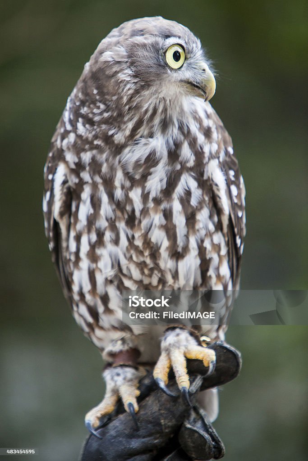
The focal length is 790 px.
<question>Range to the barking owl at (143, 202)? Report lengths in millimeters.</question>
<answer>About 618 millimeters.</answer>
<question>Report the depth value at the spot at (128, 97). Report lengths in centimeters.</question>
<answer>About 59.4 centimeters.</answer>
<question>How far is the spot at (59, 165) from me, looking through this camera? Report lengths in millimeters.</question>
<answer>About 639 millimeters.</answer>
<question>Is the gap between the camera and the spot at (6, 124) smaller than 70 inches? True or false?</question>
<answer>True.</answer>
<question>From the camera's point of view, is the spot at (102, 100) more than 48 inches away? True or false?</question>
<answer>False.</answer>
